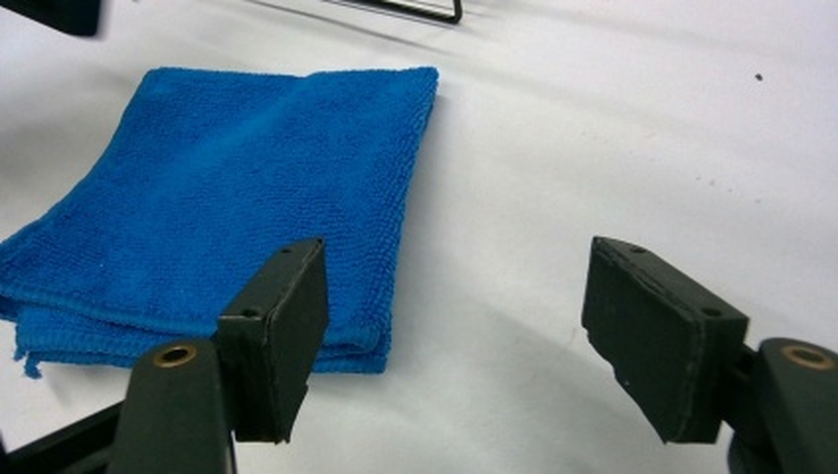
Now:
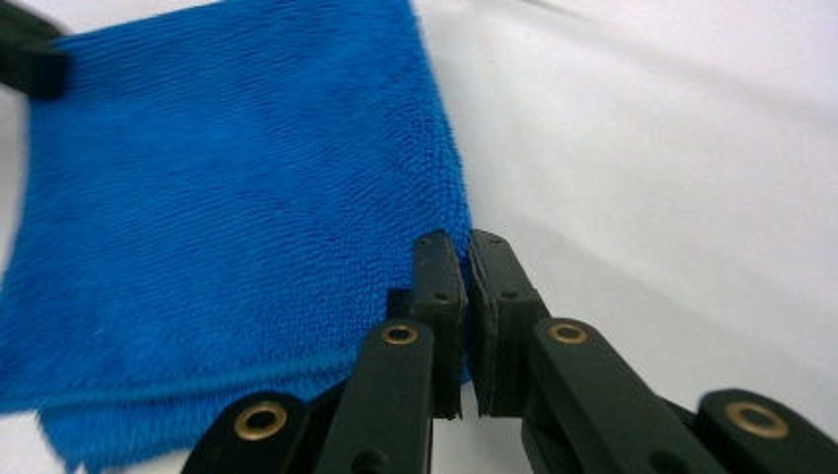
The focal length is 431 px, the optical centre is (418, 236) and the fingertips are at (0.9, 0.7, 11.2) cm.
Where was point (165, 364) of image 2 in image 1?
[135, 301]
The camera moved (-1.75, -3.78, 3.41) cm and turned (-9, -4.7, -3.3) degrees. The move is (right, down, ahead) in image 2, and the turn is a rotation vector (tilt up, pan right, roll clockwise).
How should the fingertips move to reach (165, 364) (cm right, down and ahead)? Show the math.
Match in image 1: (135, 301)
Lens distortion: small
Without the rotation = (135, 301) rotated by (9, 4.7, 3.3) degrees = (184, 217)
Disparity in y = 217 - 364 = -147 px
Pixels from centre = 217 - 236 = -19 px
Depth = (focal length * move down - pixels from centre * move ahead) / disparity = (431 * (-3.78) - (-19) * 3.41) / (-147) = (-1629.18 - (-64.79)) / (-147) = -1564.39 / (-147) = 10.6 cm
Right of the camera = (x - centre x) * depth / focal length = (165 - 418) * 10.6 / 431 = -6.2 cm
Down from the camera = (y - centre y) * depth / focal length = (364 - 236) * 10.6 / 431 = 3.1 cm
Offset = (right, down, depth) - fingertips = (-6.2, 3.1, 10.6) - (0.9, 0.7, 11.2) = (-7.1, 2.4, -0.6) cm
Would closing now pinch that exact spot? no
